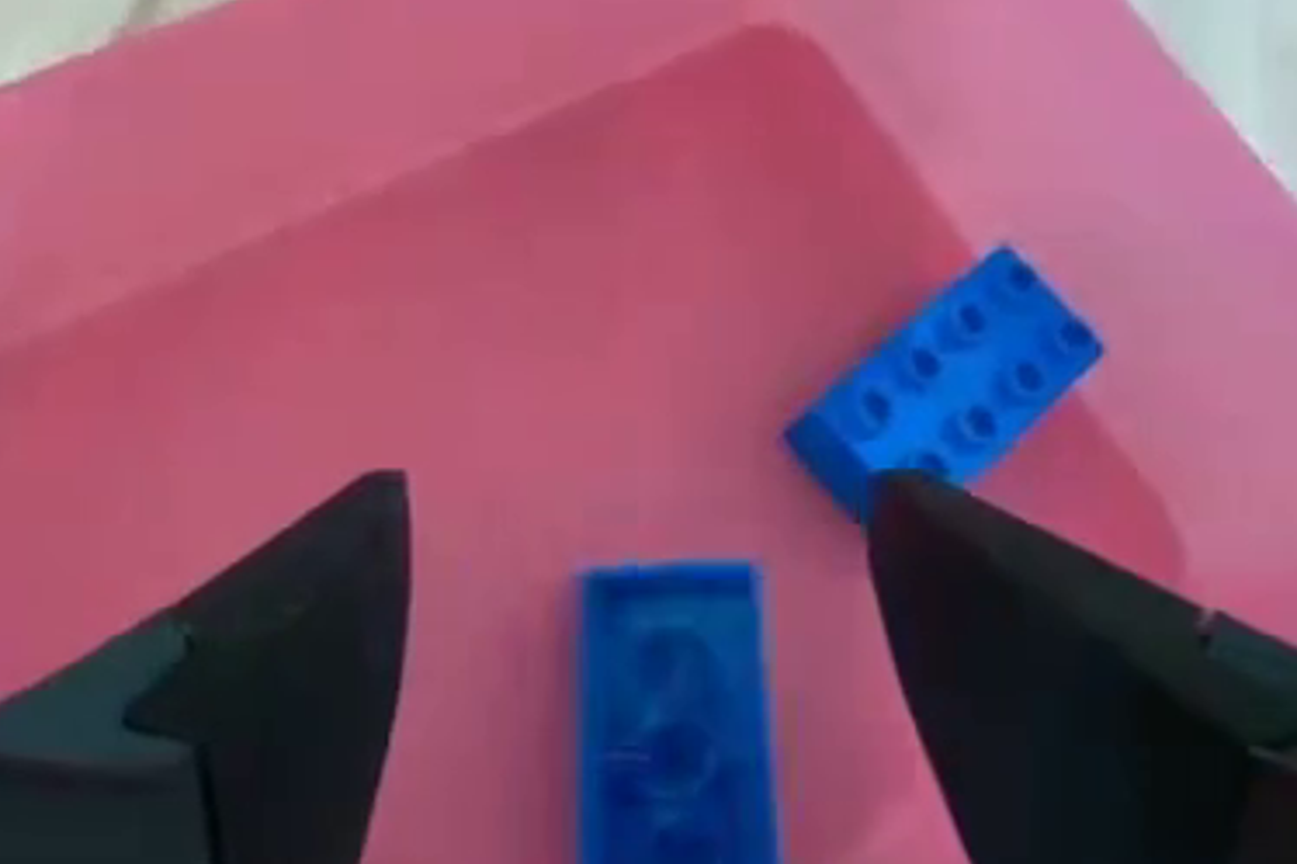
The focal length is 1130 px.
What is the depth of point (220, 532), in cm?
21.5
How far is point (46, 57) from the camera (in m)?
0.248
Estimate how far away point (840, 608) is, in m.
0.230
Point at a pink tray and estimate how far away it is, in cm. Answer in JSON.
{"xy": [483, 213], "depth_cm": 25.0}
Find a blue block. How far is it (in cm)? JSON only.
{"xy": [677, 744], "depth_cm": 19.4}
